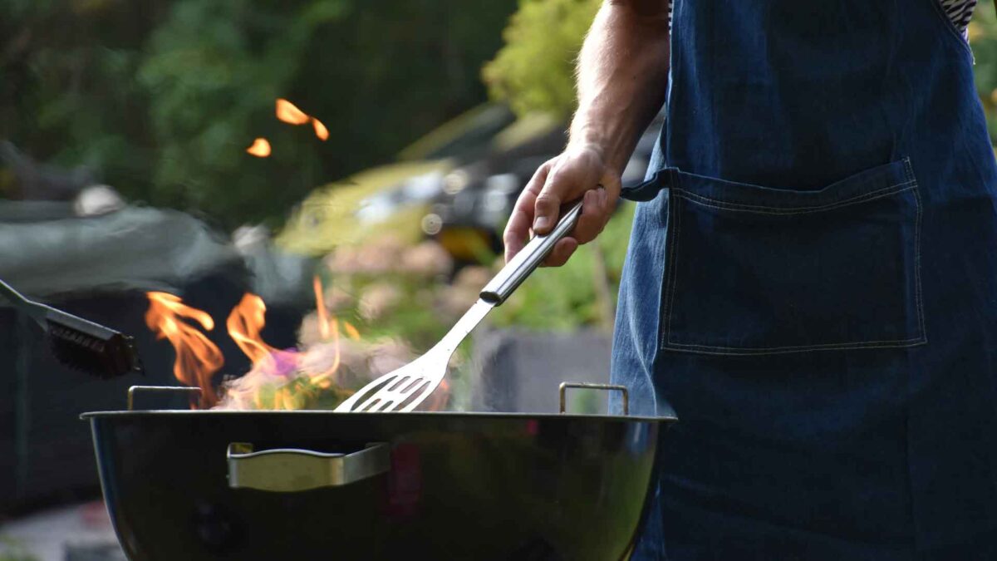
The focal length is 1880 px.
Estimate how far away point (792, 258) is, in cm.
200.3
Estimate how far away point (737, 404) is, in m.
2.022
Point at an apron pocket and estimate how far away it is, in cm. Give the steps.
Location: (793, 264)
Edge pixels: (665, 273), (918, 257)
Size in the image = √((918 - 665)² + (273 - 257)²) = 254 px
Physical size ≈ 27.1 cm
Depth = focal length · physical size / size in the image = 1880 · 27.1 / 254 = 200.6 cm
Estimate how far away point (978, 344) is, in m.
1.997
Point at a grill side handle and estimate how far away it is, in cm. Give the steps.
Location: (302, 468)
Edge pixels: (228, 470), (390, 465)
Size in the image = √((390 - 228)² + (470 - 465)²) = 162 px
Physical size ≈ 14.3 cm
Depth = focal length · physical size / size in the image = 1880 · 14.3 / 162 = 166.0 cm
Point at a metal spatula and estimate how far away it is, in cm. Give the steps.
Location: (438, 356)
Edge pixels: (336, 410), (579, 213)
Size in the image = √((579 - 336)² + (410 - 213)²) = 313 px
Physical size ≈ 32.0 cm
Depth = focal length · physical size / size in the image = 1880 · 32.0 / 313 = 192.2 cm
